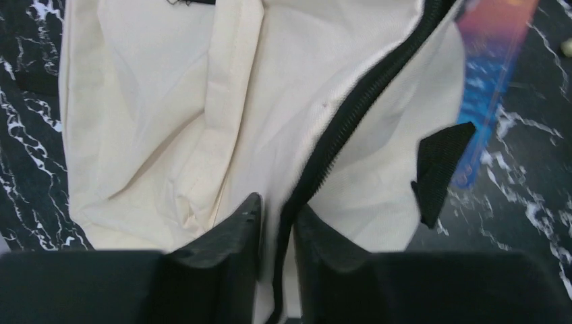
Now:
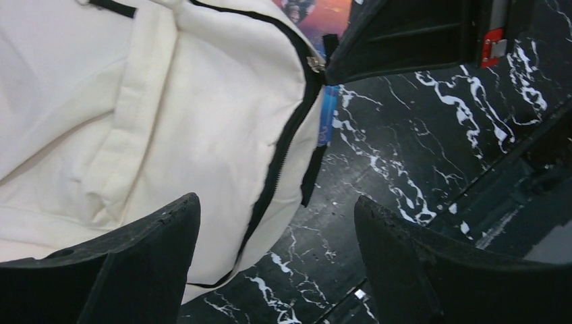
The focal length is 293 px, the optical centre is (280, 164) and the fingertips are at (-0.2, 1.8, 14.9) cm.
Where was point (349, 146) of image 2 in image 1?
[498, 187]
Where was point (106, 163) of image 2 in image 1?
[198, 164]
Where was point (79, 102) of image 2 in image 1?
[174, 104]
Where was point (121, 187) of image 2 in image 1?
[210, 193]
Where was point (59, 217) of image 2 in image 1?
[166, 217]
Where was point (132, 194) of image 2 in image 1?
[218, 199]
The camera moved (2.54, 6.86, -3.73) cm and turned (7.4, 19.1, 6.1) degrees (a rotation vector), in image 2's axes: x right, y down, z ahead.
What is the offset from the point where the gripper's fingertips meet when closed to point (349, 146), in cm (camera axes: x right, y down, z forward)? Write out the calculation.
Match in image 1: (498, 187)
Lens distortion: small
With the camera's turn undone = (498, 187) rotated by (-7.4, -19.1, -6.1) degrees = (377, 204)
Shift in y = 204 - 146 = 58 px
Pixels from centre = 204 - 164 = 40 px
Depth = (focal length * move down - pixels from centre * move ahead) / shift = (293 * 6.86 - 40 * (-3.73)) / 58 = (2009.98 - (-149.2)) / 58 = 2159.18 / 58 = 37.2 cm
Right of the camera = (x - centre x) * depth / focal length = (349 - 280) * 37.2 / 293 = 8.8 cm
Down from the camera = (y - centre y) * depth / focal length = (146 - 164) * 37.2 / 293 = -2.3 cm
Offset = (right, down, depth) - fingertips = (8.8, -2.3, 37.2) - (-0.2, 1.8, 14.9) = (9.0, -4.1, 22.3) cm
Would the fingertips close on that exact spot? no
